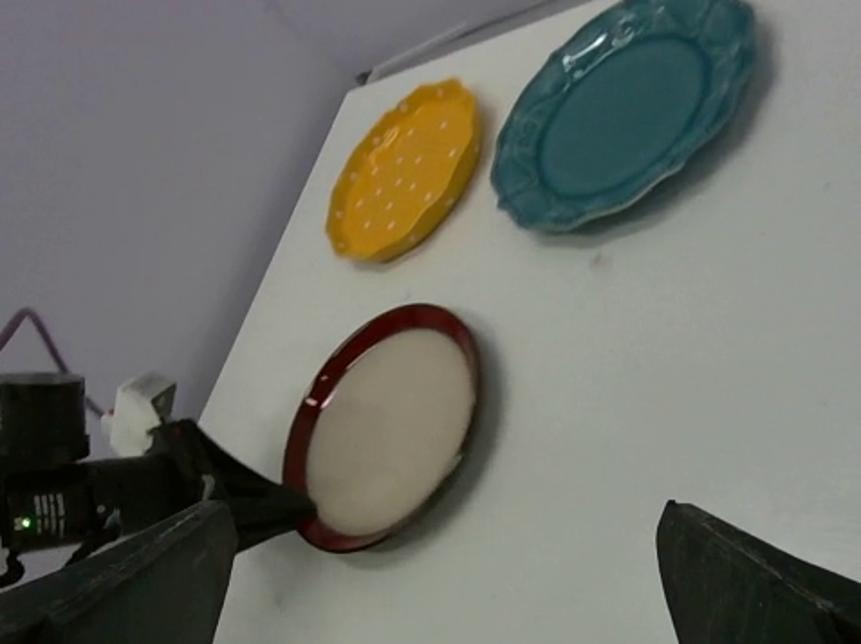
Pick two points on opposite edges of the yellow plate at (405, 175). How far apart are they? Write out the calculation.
Real span ≈ 18.7 cm
Opposite edges: (341, 253), (471, 96)
Apparent span = sqrt((471 - 341)^2 + (253 - 96)^2) = 204 px
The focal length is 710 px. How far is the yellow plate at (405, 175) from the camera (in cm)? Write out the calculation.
Distance = focal length * real span / apparent span = 710 * 18.7 / 204 = 65.1 cm
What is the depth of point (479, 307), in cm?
54.0
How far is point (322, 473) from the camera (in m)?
0.578
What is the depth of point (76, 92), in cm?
71.2
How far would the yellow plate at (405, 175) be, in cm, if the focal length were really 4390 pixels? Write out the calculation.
Distance = focal length * real span / apparent span = 4390 * 18.7 / 204 = 402.4 cm
